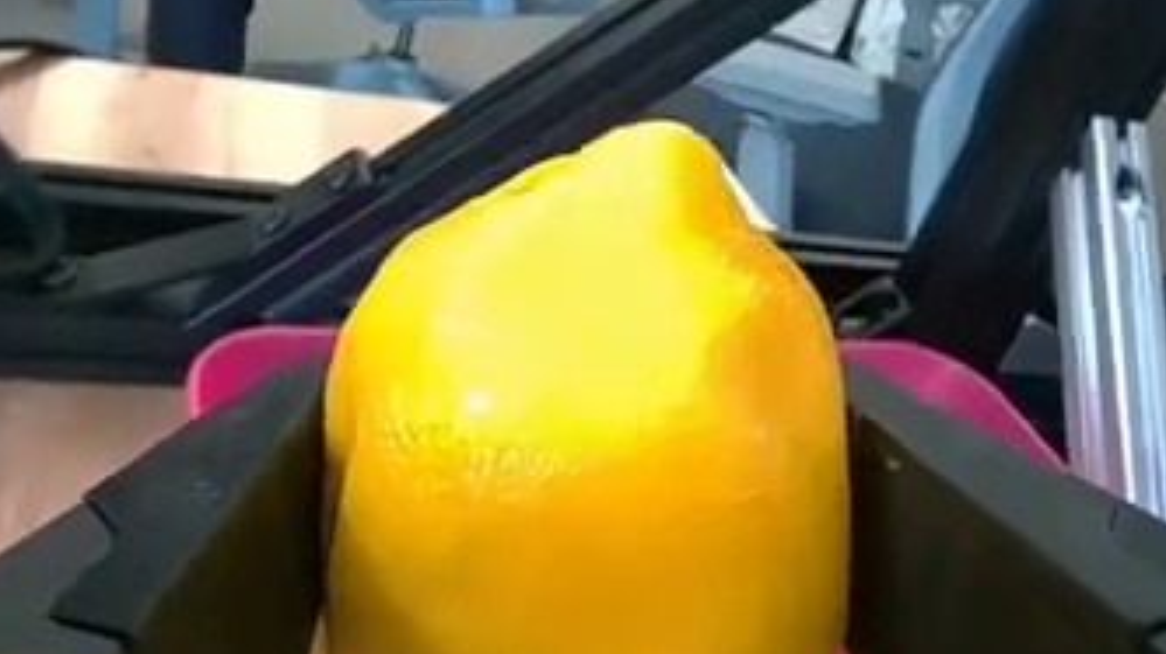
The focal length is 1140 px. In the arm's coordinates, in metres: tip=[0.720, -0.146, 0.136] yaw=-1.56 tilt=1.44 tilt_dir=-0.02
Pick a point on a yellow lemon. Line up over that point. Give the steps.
Yellow lemon: at (590, 501)
Going straight down, the gripper lands at: (581, 417)
Error right in the image ≈ -0.005 m
Error up in the image ≈ -0.027 m
Image right, in the arm's axes = (cos(yaw), sin(yaw)) = (cos(-1.56), sin(-1.56)) = (0.011, -1.000)
Image up, in the arm's axes = (-sin(yaw), cos(yaw)) = (1.000, 0.011)
Move = error right · image right + error up · image up = -0.005 · (0.011, -1.000) + (-0.027) · (1.000, 0.011) = (-0.027, 0.005) m
Goal = tip + move = (0.720, -0.146) + (-0.027, 0.005) = (0.693, -0.141) m
Distance to move = √((-0.027)² + 0.005²) = 0.027 m
Already lined up (within 0.02 m)? 0.027 ≥ 0.02, so no
